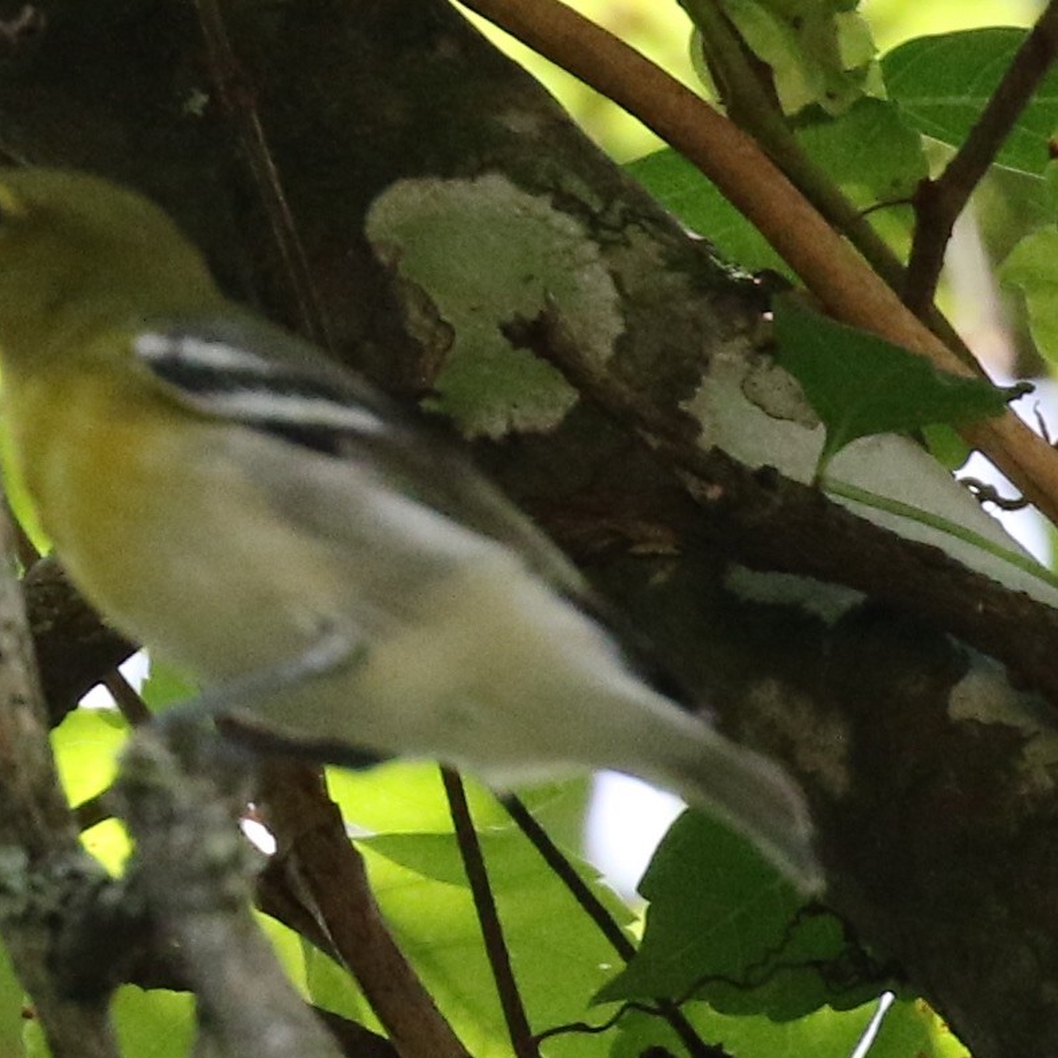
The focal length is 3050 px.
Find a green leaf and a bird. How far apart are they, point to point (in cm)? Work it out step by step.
Green leaf: at (736, 934), depth ≈ 41.5 cm
Bird: at (293, 511), depth ≈ 33.2 cm
Gap in the image plane ≈ 8.1 cm
Depth gap = 41.5 - 33.2 = 8.3 cm
Straight-line distance = √(gap in the image plane² + depth gap²) = √(8.1² + 8.3²) = 11.6 cm
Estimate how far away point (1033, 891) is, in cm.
35.3
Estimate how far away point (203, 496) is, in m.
0.330
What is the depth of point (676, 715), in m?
0.340
